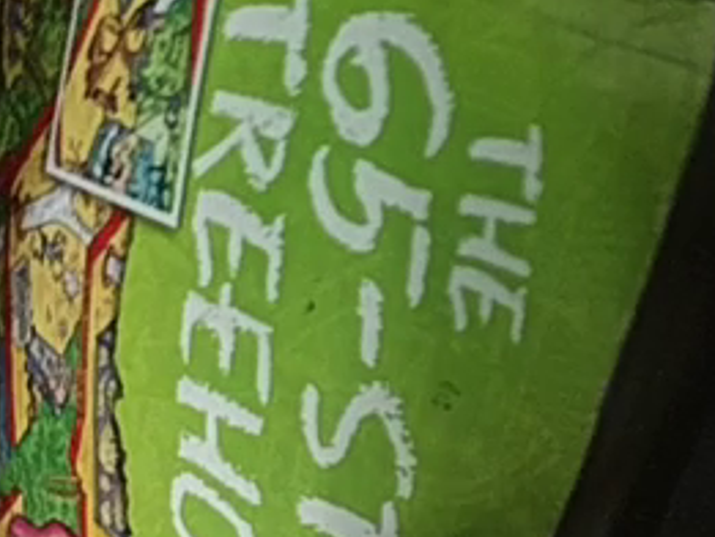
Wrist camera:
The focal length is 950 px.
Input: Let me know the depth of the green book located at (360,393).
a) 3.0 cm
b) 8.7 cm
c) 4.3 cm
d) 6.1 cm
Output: b
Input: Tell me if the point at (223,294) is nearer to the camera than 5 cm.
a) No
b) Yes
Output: a
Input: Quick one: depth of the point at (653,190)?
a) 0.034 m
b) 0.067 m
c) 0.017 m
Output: b
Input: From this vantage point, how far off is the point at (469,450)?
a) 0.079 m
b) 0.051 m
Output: a
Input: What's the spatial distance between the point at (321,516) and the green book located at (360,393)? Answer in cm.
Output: 1.4 cm.
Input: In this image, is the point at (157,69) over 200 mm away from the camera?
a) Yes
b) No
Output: b
